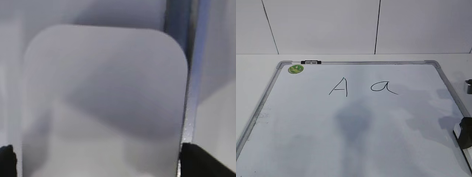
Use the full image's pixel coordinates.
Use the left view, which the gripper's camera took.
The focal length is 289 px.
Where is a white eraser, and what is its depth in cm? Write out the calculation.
Position in the image: (104, 147)
Endpoints: (23, 139), (179, 140)
Span in pixels = √((179 - 23)² + (140 - 139)²) = 156 px
True span ≈ 6.0 cm
Distance = focal length · true span / span in pixels = 289 · 6.0 / 156 = 11.1 cm
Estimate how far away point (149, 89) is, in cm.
10.8
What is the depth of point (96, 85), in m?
0.11
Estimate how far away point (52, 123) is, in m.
0.11
